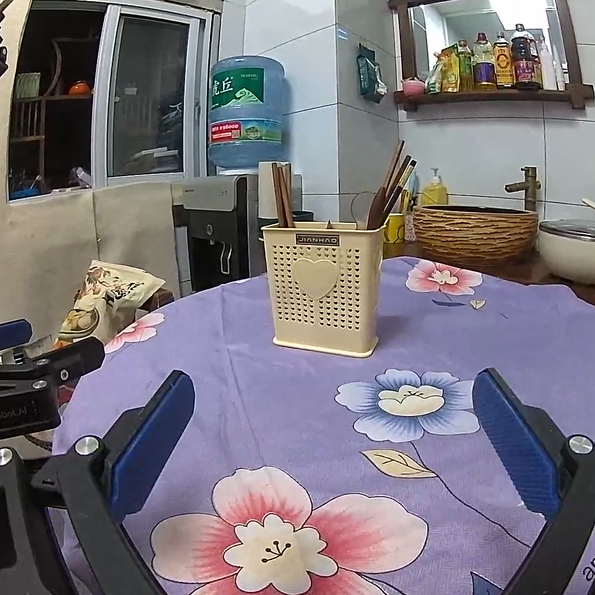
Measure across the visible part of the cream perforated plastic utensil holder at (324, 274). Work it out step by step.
Real size ≈ 13.5 cm
Edges: (269, 287), (378, 290)
Apparent size = √((378 - 269)² + (290 - 287)²) = 109 px
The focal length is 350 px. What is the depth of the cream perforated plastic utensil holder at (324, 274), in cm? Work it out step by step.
Distance from the camera = focal length × real size / apparent size = 350 × 13.5 / 109 = 43.3 cm
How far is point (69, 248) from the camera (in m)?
0.857
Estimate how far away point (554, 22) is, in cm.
82.2
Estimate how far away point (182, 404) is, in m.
0.101
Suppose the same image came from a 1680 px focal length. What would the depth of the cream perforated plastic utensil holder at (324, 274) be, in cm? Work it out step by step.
Distance from the camera = focal length × real size / apparent size = 1680 × 13.5 / 109 = 208.1 cm
